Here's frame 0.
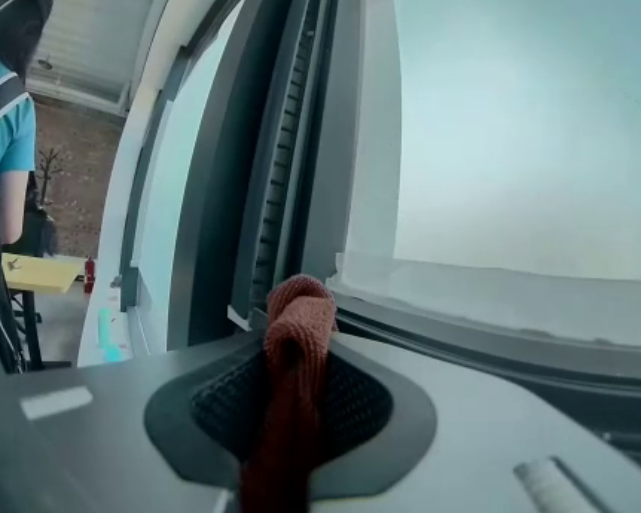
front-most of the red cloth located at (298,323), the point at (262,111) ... red cloth located at (298,323)
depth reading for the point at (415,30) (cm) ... 15
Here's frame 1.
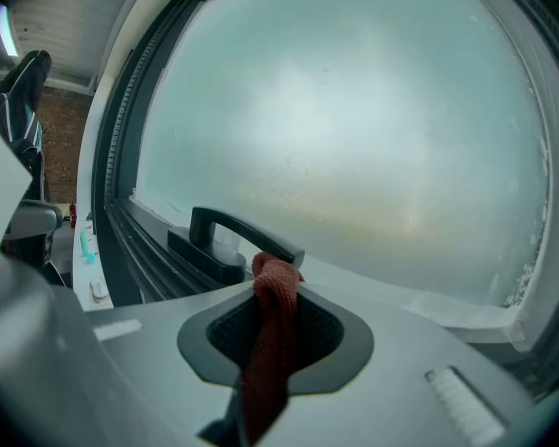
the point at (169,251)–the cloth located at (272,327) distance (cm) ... 15
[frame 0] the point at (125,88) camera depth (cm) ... 178
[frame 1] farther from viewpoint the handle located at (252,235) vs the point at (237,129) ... point at (237,129)
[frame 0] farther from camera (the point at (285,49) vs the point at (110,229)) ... point at (110,229)
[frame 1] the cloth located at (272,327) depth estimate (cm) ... 8
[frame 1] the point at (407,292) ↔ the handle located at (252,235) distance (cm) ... 14
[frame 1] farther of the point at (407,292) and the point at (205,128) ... point at (205,128)
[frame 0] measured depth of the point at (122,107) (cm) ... 193
